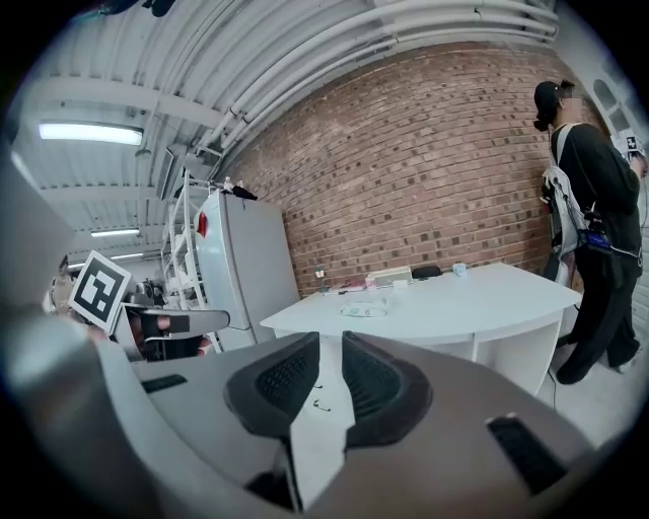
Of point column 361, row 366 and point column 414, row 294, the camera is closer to point column 361, row 366.
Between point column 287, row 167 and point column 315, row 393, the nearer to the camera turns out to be point column 315, row 393.
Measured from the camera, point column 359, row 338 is 9.8 centimetres away.
